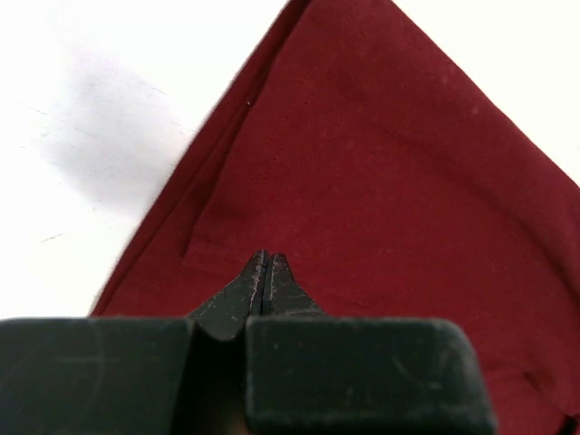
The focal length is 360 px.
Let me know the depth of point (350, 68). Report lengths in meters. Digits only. 0.152
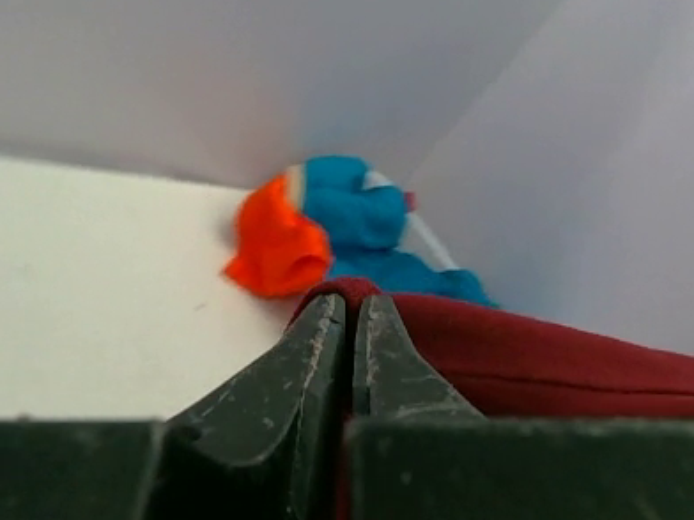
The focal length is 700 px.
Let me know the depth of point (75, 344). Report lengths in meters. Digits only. 0.744
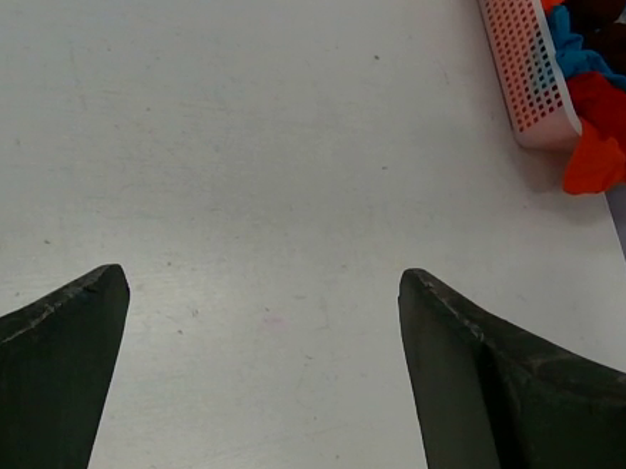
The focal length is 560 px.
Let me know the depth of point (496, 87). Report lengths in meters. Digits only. 0.762
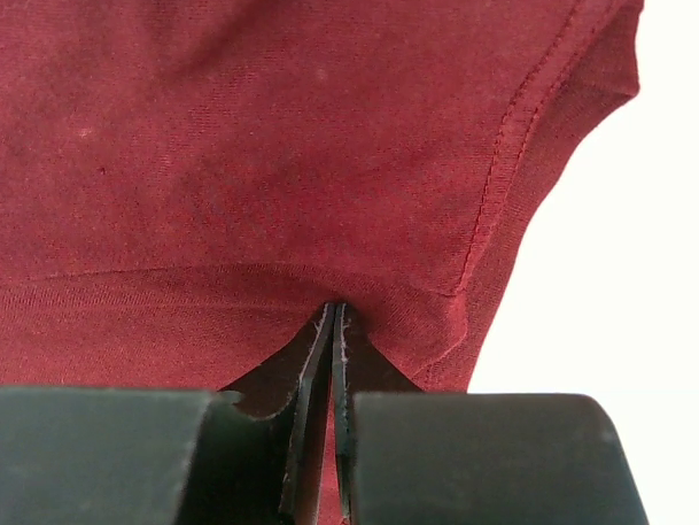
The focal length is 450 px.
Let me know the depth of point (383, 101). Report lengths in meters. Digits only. 0.117
